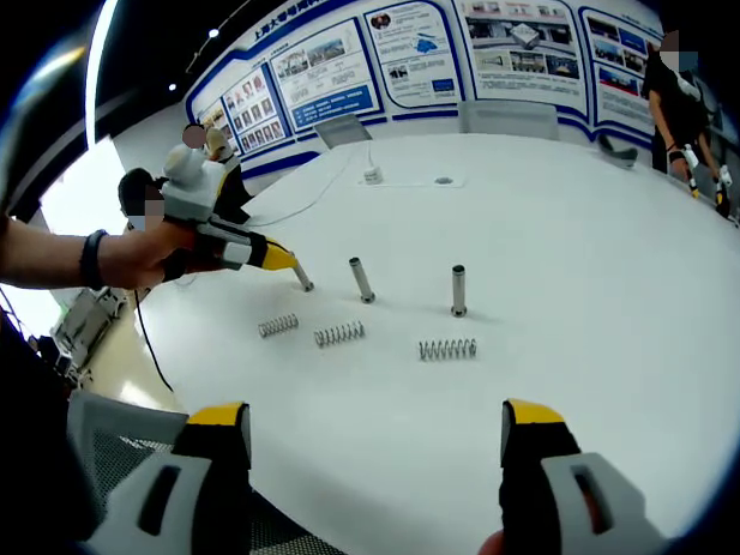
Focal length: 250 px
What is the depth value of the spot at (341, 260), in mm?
369
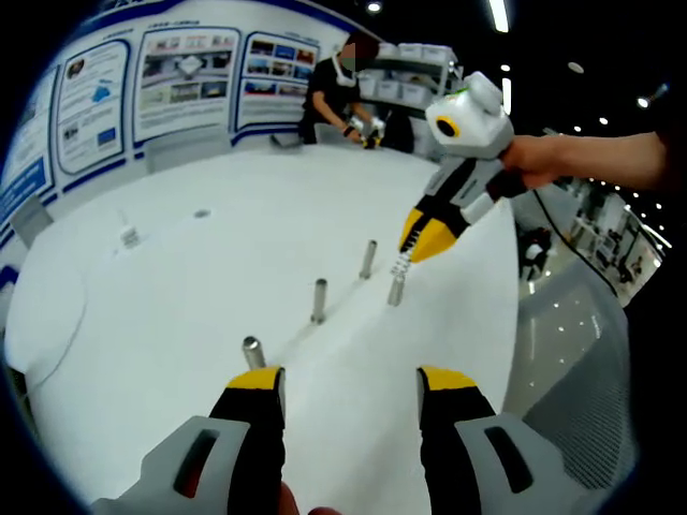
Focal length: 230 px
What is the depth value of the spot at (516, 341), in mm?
271
